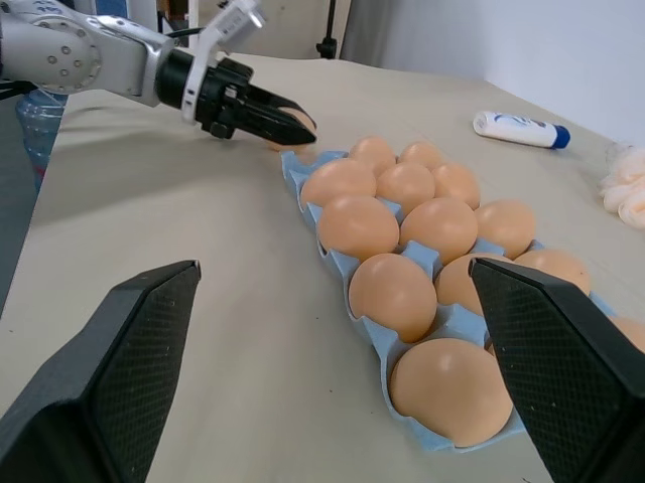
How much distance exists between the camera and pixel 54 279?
8.07 inches

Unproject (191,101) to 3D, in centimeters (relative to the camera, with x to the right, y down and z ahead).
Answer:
(-10.2, -11.2, 31.9)

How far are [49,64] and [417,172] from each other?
26.9 centimetres

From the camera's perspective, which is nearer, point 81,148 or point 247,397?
point 247,397

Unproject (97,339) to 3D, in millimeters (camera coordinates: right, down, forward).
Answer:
(-35, 16, 63)

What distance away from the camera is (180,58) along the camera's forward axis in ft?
1.065

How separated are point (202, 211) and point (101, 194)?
0.070m

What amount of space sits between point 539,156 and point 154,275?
563mm

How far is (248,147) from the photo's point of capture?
1.234 ft

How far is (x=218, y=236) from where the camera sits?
0.843ft

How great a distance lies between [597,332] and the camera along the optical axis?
0.211ft

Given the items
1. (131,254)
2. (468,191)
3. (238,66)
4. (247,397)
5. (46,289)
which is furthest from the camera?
(238,66)

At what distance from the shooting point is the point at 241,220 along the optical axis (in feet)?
0.908

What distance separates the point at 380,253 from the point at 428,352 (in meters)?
0.070

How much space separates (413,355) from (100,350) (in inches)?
5.17

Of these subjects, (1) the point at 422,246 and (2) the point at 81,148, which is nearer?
(1) the point at 422,246

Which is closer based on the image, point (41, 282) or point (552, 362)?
point (552, 362)

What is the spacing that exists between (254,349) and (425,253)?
0.107 meters

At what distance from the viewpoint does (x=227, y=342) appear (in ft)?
0.625

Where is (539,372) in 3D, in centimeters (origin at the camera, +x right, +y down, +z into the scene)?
(4.1, 2.5, 7.4)

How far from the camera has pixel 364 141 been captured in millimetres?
320

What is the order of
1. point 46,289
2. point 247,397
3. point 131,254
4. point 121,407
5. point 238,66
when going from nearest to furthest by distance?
1. point 121,407
2. point 247,397
3. point 46,289
4. point 131,254
5. point 238,66

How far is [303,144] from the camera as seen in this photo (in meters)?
0.350
